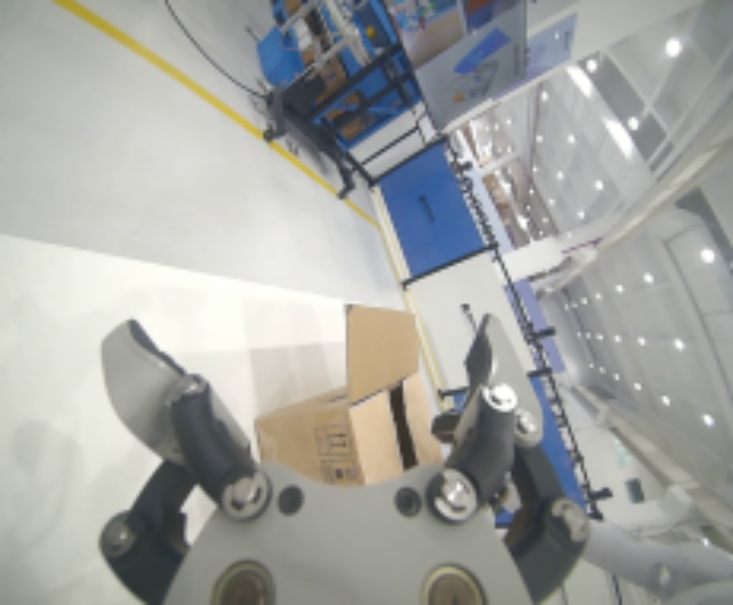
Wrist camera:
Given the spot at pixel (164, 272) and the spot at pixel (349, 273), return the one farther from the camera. the spot at pixel (349, 273)
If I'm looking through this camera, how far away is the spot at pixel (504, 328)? 2.8 metres
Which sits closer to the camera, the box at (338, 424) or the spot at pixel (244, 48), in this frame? the box at (338, 424)
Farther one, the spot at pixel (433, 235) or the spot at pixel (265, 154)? the spot at pixel (433, 235)
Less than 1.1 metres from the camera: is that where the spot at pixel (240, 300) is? yes
